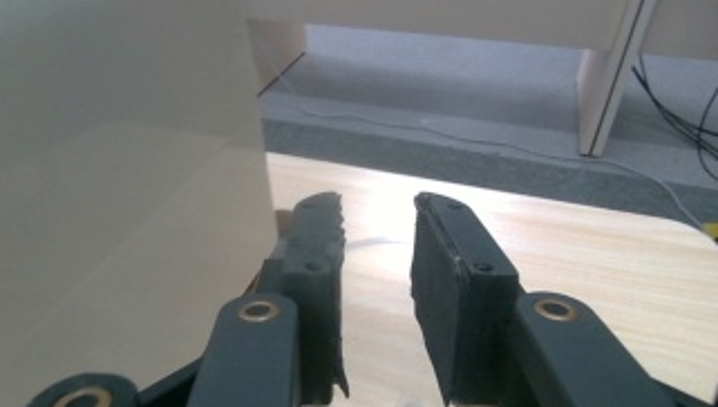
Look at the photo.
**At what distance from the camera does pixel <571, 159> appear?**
approx. 58.8 inches

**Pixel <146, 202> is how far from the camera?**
approx. 6.1 inches

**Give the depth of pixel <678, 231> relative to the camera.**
approx. 11.9 inches

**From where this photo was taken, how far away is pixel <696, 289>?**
approx. 10.5 inches

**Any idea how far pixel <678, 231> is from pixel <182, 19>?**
approx. 11.8 inches

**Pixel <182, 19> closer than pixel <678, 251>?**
yes

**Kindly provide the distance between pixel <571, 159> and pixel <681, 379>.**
approx. 54.2 inches

